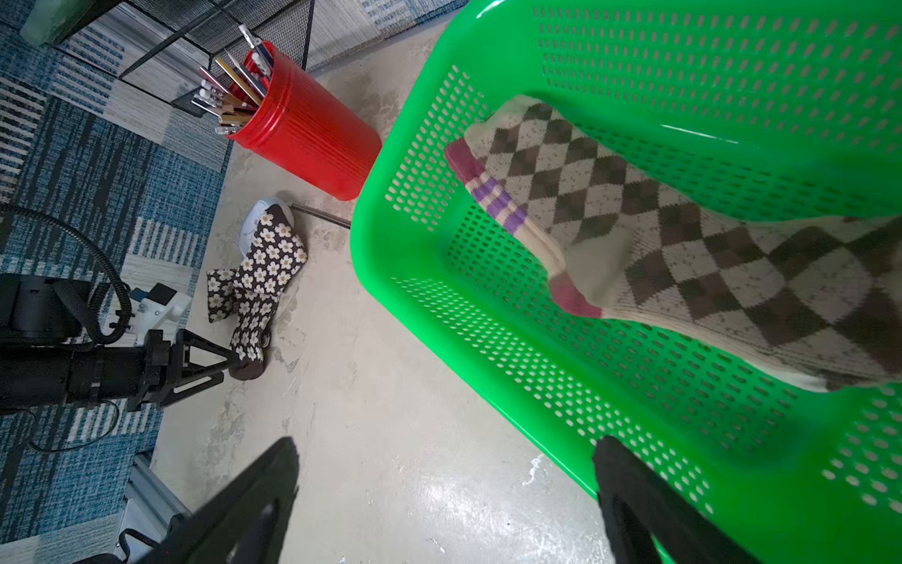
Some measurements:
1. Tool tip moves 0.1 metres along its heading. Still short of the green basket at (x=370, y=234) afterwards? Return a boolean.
true
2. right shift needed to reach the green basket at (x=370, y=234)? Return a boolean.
false
